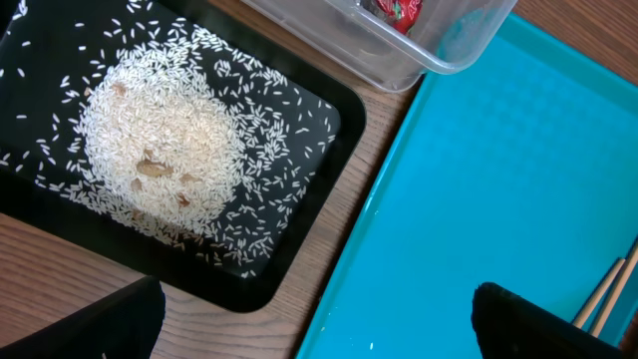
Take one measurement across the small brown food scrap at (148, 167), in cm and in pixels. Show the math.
Physical size: about 2.6 cm
Opposite edges: (136, 165), (170, 173)
Size in pixels = sqrt((170 - 136)^2 + (173 - 165)^2) = 35 px
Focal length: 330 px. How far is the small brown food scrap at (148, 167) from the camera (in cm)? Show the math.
Distance from the camera = focal length * physical size / size in pixels = 330 * 2.6 / 35 = 24.5 cm
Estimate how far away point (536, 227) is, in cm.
30.9
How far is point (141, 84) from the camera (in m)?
0.244
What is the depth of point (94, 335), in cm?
6.7
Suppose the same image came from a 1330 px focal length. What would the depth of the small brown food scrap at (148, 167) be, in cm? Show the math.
Distance from the camera = focal length * physical size / size in pixels = 1330 * 2.6 / 35 = 98.8 cm
